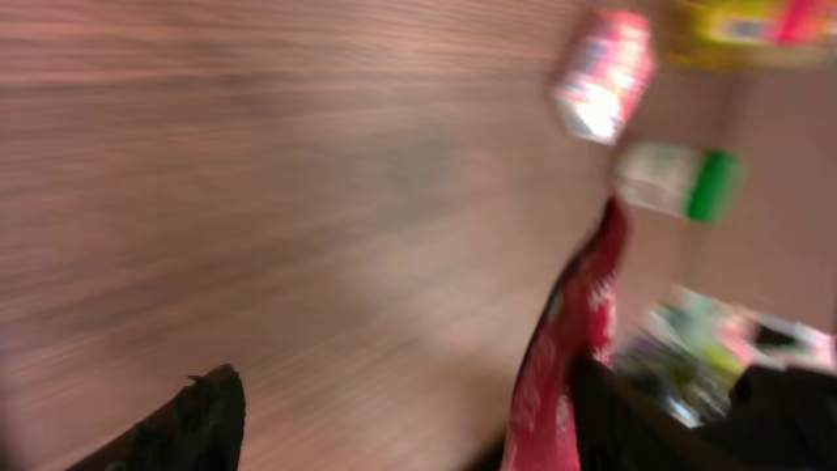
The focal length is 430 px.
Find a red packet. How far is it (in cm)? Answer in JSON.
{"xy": [573, 331], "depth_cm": 9.3}
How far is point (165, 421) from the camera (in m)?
0.06
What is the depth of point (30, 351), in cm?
13.2
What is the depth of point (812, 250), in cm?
58.2
